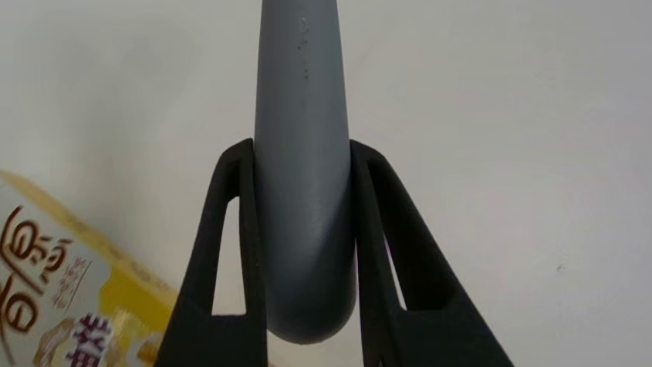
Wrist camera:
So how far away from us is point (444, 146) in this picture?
29 cm
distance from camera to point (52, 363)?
19 cm
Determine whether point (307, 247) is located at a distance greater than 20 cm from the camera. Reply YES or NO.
NO
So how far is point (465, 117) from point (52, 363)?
24 cm
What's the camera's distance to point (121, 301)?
20 cm
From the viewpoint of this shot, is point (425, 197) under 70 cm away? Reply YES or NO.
YES
